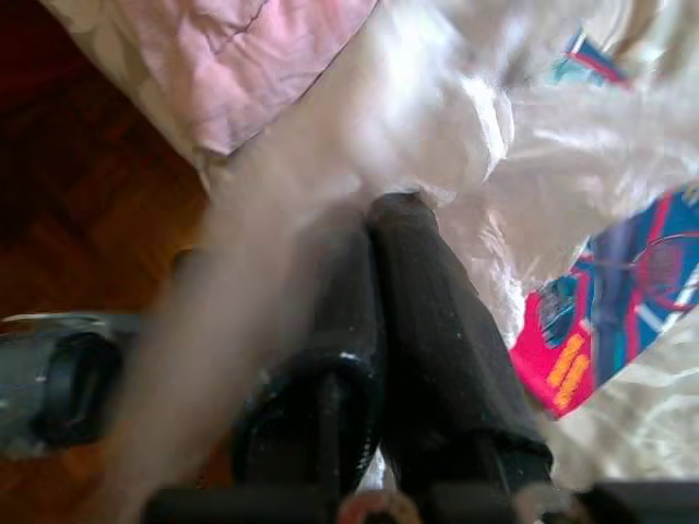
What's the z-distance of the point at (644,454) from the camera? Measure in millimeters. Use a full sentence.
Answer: The camera sees the point at (644,454) at a depth of 252 millimeters.
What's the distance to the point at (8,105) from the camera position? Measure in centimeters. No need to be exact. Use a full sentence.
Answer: The camera is separated from the point at (8,105) by 82 centimeters.
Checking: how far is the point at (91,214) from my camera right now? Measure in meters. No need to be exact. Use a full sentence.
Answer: From where the picture was taken, the point at (91,214) is about 0.86 meters away.
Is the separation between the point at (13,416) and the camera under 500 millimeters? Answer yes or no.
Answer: yes
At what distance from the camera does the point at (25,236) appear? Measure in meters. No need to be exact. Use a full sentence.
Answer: Relative to the camera, the point at (25,236) sits at a depth of 0.87 meters.
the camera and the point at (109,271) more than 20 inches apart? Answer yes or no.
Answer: yes
